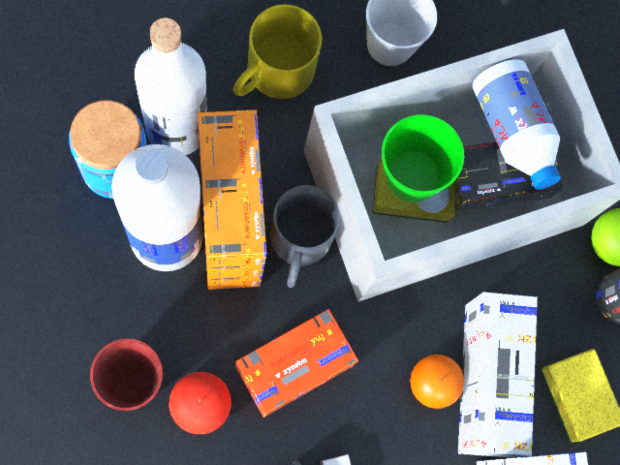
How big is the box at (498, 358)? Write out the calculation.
Physical size: about 18.1 cm
Endpoints: (494, 456), (502, 293)
Size in pixels = sqrt((502 - 494)^2 + (456 - 293)^2) = 163 px
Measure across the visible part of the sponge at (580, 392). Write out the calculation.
Physical size: about 9.3 cm
Endpoints: (567, 358), (598, 434)
Size in pixels = sqrt((598 - 567)^2 + (434 - 358)^2) = 82 px
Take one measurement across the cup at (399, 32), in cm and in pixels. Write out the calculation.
Physical size: about 8.1 cm
Endpoints: (367, 32), (431, 32)
Size in pixels = 431 - 367 = 64 px
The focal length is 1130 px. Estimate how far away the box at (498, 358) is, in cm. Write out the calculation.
Distance = focal length * physical size / size in pixels = 1130 * 18.1 / 163 = 125.5 cm
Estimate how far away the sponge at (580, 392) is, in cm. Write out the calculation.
Distance = focal length * physical size / size in pixels = 1130 * 9.3 / 82 = 128.2 cm
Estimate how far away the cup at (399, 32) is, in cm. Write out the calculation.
Distance = focal length * physical size / size in pixels = 1130 * 8.1 / 64 = 143.0 cm
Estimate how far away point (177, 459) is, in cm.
131.2
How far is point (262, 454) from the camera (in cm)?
132.0
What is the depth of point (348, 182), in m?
1.22
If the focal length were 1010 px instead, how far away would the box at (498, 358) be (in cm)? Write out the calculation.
Distance = focal length * physical size / size in pixels = 1010 * 18.1 / 163 = 112.2 cm
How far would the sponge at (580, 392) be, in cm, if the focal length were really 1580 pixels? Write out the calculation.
Distance = focal length * physical size / size in pixels = 1580 * 9.3 / 82 = 179.2 cm
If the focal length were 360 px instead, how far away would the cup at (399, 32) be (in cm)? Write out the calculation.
Distance = focal length * physical size / size in pixels = 360 * 8.1 / 64 = 45.6 cm
